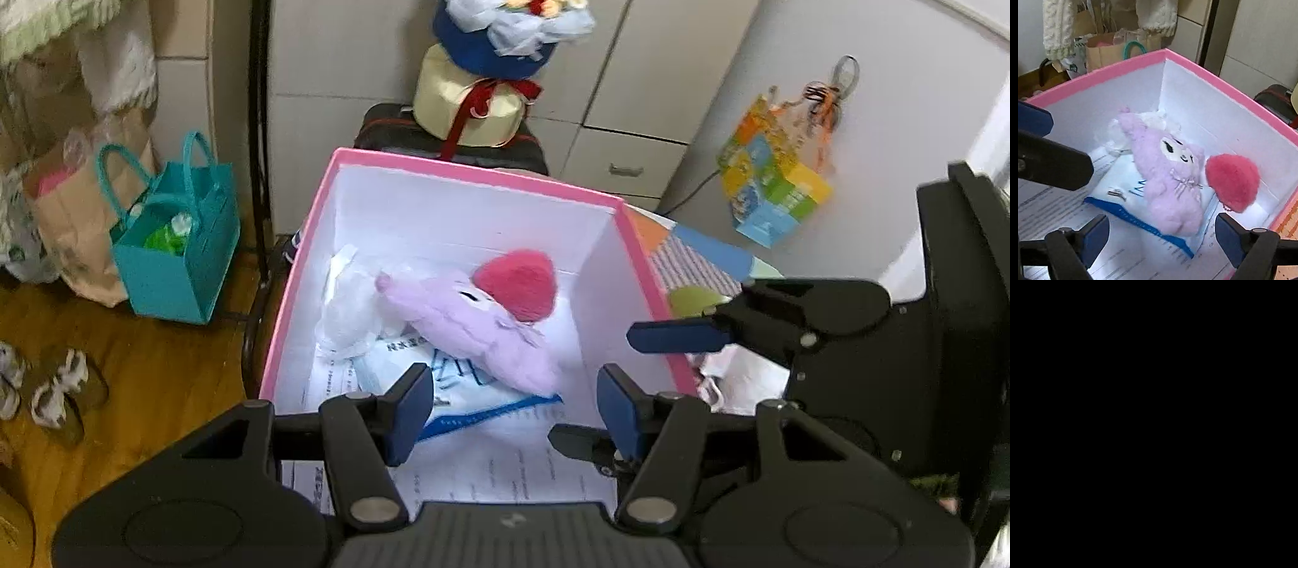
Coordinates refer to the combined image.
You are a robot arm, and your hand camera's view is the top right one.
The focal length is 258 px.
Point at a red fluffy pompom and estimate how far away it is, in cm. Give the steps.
Location: (1232, 181)
Edges: (1223, 204), (1239, 155)
Size in the image = sqrt((1239 - 1223)^2 + (204 - 155)^2) = 52 px
Physical size ≈ 5.5 cm
Distance from the camera = focal length * physical size / size in the image = 258 * 5.5 / 52 = 27.3 cm
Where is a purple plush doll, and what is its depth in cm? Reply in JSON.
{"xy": [1170, 176], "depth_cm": 21.4}
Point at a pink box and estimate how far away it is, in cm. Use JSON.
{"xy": [1244, 97], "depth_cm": 23.3}
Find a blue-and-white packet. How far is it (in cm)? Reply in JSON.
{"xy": [1123, 190], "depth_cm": 24.9}
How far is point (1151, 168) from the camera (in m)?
0.219
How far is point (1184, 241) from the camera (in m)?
0.228
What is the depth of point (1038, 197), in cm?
25.6
